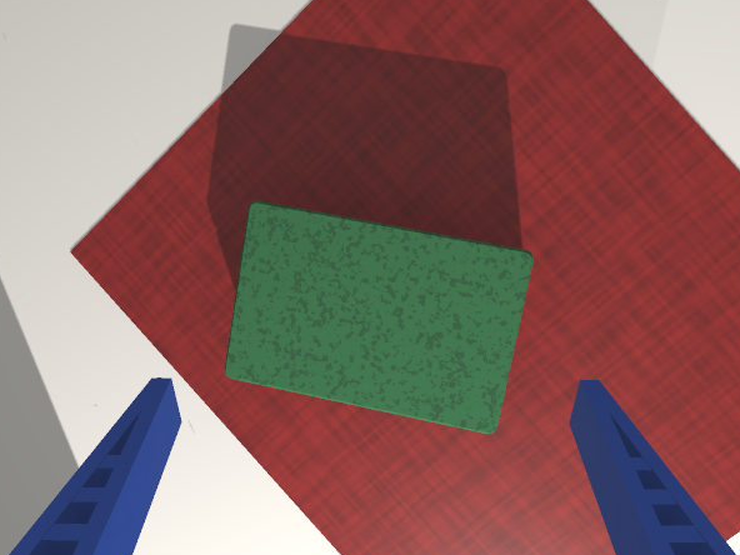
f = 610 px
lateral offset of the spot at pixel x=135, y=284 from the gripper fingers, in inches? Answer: Estimate: 4.6 inches left.
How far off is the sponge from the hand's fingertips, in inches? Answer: Estimated at 4.3 inches.
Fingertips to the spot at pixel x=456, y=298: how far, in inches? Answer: Distance is 4.3 inches.
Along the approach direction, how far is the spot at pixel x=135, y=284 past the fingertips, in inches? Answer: Approx. 6.0 inches.
